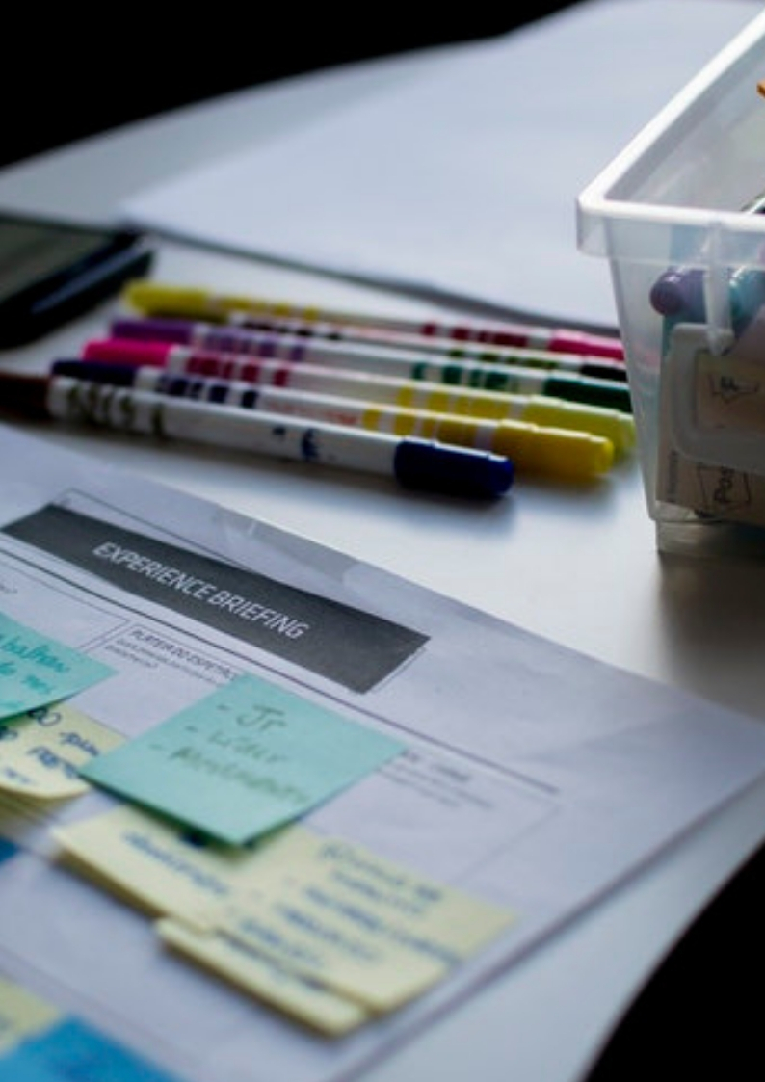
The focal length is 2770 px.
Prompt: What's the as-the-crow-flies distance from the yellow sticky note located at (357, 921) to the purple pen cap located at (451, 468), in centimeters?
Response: About 24.0 cm

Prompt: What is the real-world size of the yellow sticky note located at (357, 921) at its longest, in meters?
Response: About 0.074 m

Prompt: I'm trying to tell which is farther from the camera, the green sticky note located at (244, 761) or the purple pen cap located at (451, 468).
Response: The purple pen cap

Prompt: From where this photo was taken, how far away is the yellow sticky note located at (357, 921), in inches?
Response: About 29.4 in

